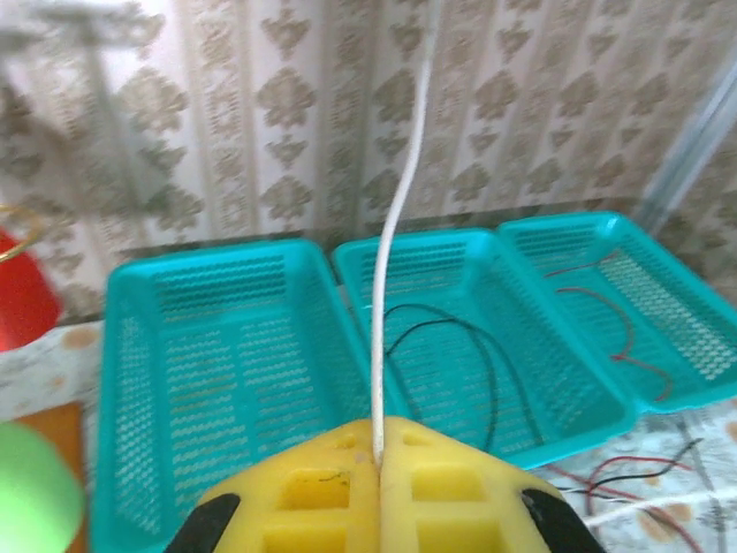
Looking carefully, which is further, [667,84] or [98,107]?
[667,84]

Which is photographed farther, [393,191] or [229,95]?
[393,191]

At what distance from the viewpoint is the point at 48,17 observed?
39.5 cm

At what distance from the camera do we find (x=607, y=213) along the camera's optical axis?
2.543 ft

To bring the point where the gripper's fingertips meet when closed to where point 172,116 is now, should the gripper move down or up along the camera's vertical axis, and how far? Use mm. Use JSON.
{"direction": "up", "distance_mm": 208}

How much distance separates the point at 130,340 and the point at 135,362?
0.084 feet

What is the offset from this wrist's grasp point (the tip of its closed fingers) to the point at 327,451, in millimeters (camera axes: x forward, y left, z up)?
(-16, 10, 4)

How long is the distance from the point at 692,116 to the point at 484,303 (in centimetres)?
48.6

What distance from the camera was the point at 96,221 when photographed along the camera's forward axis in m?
0.535

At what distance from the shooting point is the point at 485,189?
711 millimetres

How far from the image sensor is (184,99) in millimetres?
477

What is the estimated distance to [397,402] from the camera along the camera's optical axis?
1.488 ft

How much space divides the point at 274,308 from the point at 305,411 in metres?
0.171

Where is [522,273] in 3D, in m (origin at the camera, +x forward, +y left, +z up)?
(0.631, -0.211, 0.005)

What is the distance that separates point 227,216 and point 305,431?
11.50 inches

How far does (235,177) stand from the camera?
1.827 ft

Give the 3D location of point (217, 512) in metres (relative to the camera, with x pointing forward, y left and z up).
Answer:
(0.060, 0.021, -0.032)

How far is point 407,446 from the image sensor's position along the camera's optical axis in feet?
0.256

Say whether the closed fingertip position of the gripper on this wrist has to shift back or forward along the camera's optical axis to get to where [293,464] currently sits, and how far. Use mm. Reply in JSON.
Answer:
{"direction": "back", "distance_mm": 21}

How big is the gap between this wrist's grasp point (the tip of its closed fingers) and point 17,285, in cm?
39.1

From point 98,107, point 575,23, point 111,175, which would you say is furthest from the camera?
point 575,23

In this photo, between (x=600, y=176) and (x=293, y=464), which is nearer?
(x=293, y=464)

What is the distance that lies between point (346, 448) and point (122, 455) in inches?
16.30

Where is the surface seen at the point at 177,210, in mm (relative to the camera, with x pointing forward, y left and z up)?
(560, 244, 84)

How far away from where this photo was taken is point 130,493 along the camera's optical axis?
0.394 meters

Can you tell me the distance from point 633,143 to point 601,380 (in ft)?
1.499

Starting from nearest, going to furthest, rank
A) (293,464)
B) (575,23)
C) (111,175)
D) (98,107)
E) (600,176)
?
(293,464) < (98,107) < (111,175) < (575,23) < (600,176)
